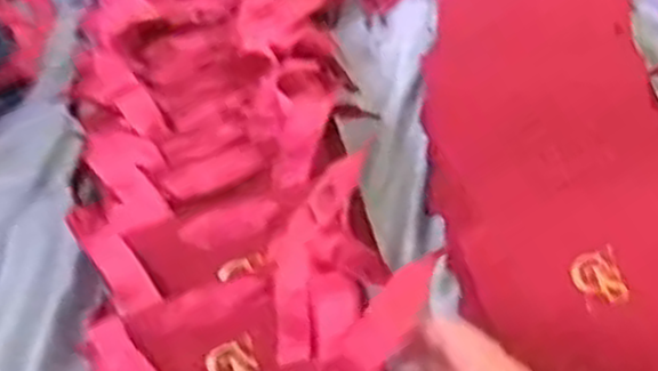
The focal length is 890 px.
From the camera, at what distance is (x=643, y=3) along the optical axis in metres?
0.666

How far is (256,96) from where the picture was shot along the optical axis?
592mm

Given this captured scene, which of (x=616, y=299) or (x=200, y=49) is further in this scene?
(x=200, y=49)

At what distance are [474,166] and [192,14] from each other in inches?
10.02

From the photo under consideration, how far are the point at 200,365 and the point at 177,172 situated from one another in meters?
0.129

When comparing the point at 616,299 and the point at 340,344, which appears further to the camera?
the point at 616,299

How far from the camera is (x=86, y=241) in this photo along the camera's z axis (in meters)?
0.564

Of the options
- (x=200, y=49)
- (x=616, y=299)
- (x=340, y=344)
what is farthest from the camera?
(x=200, y=49)

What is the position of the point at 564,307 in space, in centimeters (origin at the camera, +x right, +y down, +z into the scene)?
(13.4, 7.0, 49.4)

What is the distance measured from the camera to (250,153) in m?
0.590

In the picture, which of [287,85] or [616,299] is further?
[287,85]

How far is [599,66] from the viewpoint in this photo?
566 millimetres

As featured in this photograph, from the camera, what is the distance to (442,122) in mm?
581

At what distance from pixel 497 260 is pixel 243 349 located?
0.509 feet

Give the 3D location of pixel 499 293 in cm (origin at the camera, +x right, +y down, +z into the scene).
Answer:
(9.8, 6.3, 50.3)

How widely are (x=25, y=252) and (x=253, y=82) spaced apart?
194 millimetres

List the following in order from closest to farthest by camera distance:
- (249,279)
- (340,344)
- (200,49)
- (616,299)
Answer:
(340,344), (616,299), (249,279), (200,49)

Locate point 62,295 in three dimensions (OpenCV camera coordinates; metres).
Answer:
(-0.172, 0.071, 0.617)

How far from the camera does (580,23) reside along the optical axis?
1.999ft

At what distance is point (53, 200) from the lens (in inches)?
26.23

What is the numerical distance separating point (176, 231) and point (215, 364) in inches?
3.55

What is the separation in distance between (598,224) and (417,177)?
0.502 feet

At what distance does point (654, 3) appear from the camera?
2.171 feet
